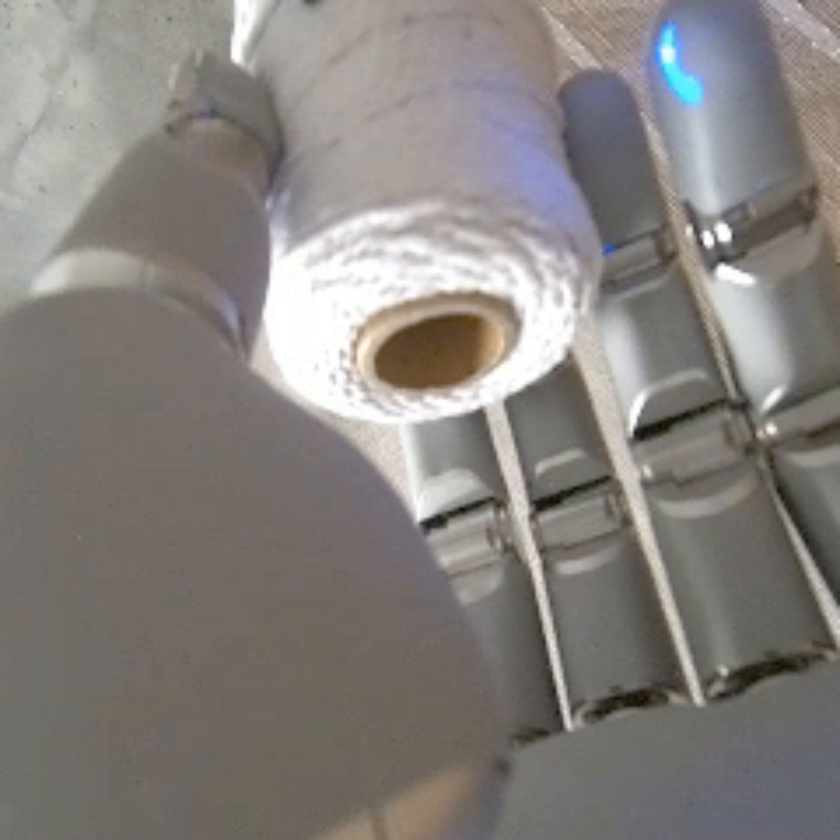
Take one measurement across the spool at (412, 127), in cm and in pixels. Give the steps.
Actual span ≈ 4.2 cm
Endpoints: (281, 143), (559, 110)
Span in the image = √((559 - 281)² + (143 - 110)²) = 280 px
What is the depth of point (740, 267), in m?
0.106
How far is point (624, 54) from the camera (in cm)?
59.9
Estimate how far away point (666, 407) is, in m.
0.116
